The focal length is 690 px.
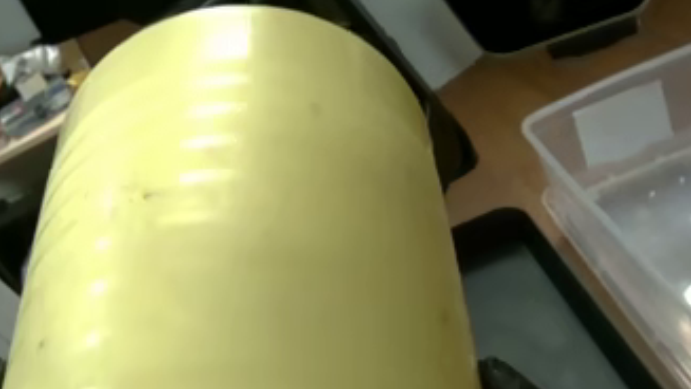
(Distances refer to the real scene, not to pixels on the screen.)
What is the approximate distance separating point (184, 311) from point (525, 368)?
52.9cm

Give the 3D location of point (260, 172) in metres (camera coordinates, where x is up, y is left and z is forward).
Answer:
(0.003, 0.011, 0.091)

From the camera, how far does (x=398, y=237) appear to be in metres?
0.10

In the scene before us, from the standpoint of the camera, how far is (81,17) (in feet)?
0.81

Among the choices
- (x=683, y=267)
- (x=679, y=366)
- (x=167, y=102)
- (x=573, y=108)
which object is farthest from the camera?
(x=573, y=108)

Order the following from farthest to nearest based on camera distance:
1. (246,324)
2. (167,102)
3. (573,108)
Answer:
1. (573,108)
2. (167,102)
3. (246,324)

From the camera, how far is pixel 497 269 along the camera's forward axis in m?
0.66

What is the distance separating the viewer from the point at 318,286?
0.08m

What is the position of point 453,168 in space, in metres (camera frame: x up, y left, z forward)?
(0.008, -0.029, 0.197)

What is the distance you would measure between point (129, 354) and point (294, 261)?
0.072ft

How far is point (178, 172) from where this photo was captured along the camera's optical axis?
0.09 meters

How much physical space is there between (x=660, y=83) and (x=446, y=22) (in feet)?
1.74

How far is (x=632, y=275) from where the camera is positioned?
1.747ft

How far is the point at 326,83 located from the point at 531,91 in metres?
0.81

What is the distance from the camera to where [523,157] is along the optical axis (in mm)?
780

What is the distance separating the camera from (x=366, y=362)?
0.262 feet

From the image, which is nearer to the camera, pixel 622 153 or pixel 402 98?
pixel 402 98

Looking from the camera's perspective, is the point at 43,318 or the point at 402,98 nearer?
the point at 43,318

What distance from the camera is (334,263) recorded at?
0.283ft

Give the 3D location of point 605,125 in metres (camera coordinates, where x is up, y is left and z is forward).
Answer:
(0.064, -0.233, 0.664)

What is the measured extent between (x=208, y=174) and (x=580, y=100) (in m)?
0.61

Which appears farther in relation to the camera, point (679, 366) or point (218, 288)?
point (679, 366)

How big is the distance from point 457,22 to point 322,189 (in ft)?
0.36
